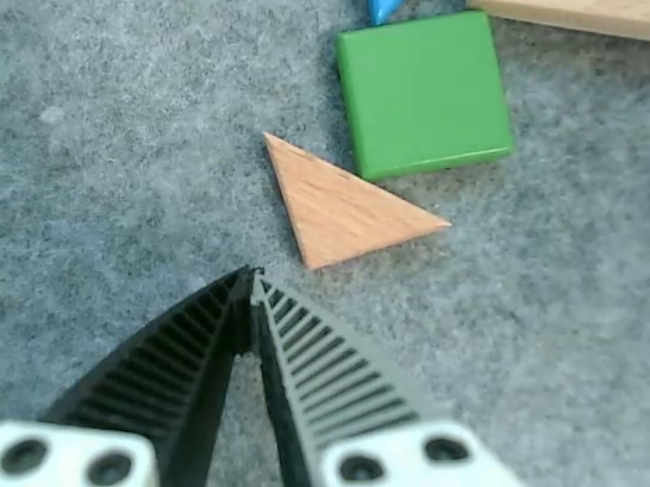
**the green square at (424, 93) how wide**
36 millimeters.

